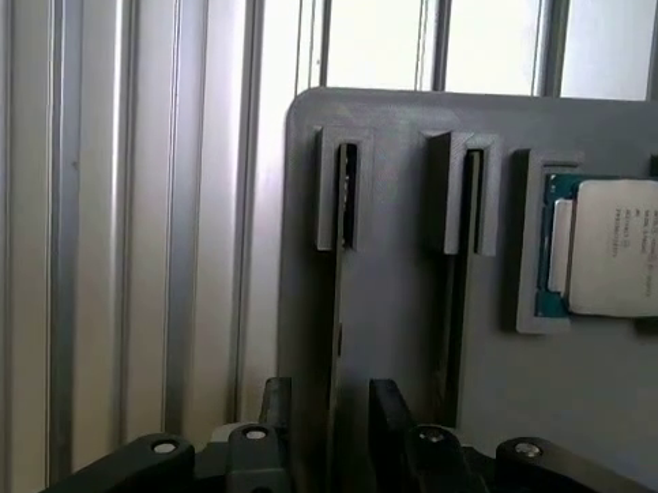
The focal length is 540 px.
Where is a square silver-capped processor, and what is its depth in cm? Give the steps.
Pixel: (632, 222)
Edges: (625, 316), (637, 180)
Apparent size = √((637 − 625)² + (316 − 180)²) = 137 px
Real size ≈ 4.2 cm
Distance from the camera = focal length × real size ÷ apparent size = 540 × 4.2 ÷ 137 = 16.6 cm
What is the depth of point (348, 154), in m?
0.15
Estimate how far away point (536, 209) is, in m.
0.17
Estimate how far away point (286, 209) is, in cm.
17.7
